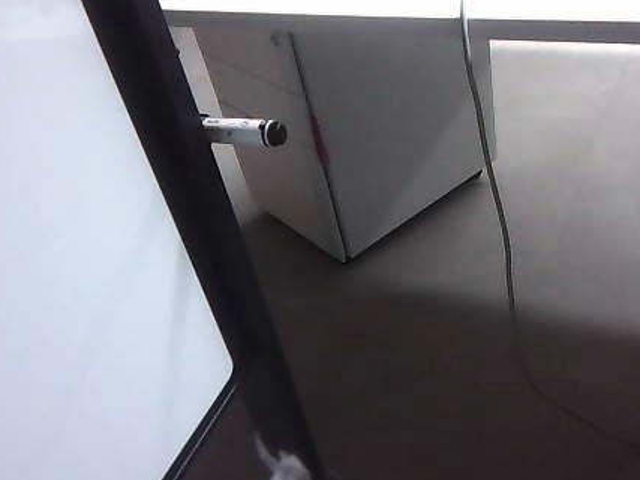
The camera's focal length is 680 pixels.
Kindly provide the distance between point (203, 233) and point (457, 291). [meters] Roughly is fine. about 1.1 m
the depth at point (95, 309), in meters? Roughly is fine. about 0.4 m
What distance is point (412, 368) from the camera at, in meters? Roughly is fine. about 1.3 m
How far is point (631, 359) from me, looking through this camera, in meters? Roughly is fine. about 1.2 m
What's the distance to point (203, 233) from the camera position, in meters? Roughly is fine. about 0.4 m
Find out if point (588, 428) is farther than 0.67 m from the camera yes
